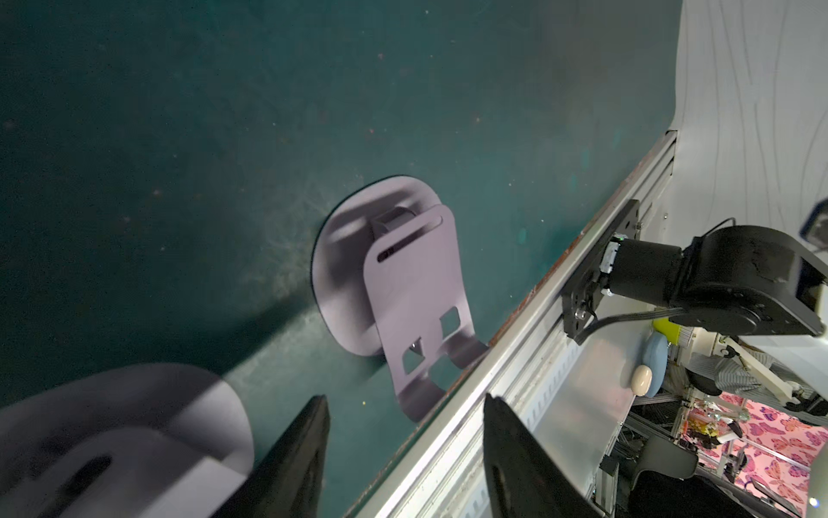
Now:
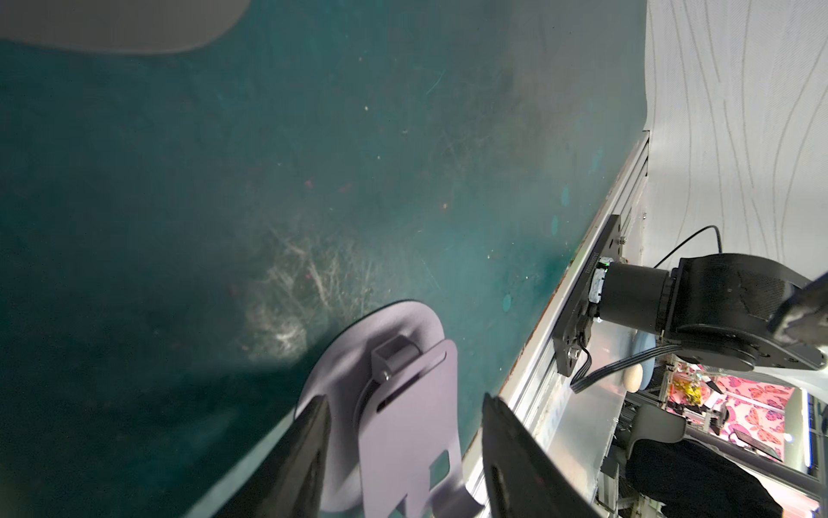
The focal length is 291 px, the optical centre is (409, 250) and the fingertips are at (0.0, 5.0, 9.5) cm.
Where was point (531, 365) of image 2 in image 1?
[537, 313]
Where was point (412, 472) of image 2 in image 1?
[423, 320]
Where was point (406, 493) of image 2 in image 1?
[419, 336]
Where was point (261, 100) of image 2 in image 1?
out of view
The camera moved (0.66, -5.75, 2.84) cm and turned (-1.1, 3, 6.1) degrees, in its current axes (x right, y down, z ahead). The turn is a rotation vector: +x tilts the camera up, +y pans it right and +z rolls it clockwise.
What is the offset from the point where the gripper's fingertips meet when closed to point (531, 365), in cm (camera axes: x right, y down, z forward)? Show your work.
In image 1: (537, 313)
Lens distortion: small
Without the rotation = (537, 313) rotated by (1.1, -3, -6.1) degrees = (524, 293)
Parallax in y = 293 - 365 = -72 px
Pixels from centre = 293 - 250 = 43 px
Depth = (focal length * move down - pixels from centre * move ahead) / parallax = (291 * (-5.75) - 43 * 2.84) / (-72) = (-1673.25 - 122.12) / (-72) = -1795.37 / (-72) = 24.9 cm
Right of the camera ≈ 10.5 cm
Down from the camera ≈ 9.3 cm
From the fingertips = (right, down, depth) - fingertips = (10.5, 9.3, 24.9) - (0.0, 5.0, 9.5) = (10.5, 4.3, 15.4) cm
Between the fingers? no
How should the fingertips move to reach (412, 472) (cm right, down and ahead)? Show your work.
In image 1: (423, 320)
Lens distortion: small
Without the rotation = (423, 320) rotated by (1.1, -3, -6.1) degrees = (415, 313)
Parallax in y = 313 - 472 = -159 px
Pixels from centre = 313 - 250 = 63 px
Depth = (focal length * move down - pixels from centre * move ahead) / parallax = (291 * (-5.75) - 63 * 2.84) / (-159) = (-1673.25 - 178.92) / (-159) = -1852.17 / (-159) = 11.6 cm
Right of the camera ≈ 0.1 cm
Down from the camera ≈ 8.3 cm
From the fingertips = (right, down, depth) - fingertips = (0.1, 8.3, 11.6) - (0.0, 5.0, 9.5) = (0.1, 3.3, 2.1) cm
Between the fingers? no
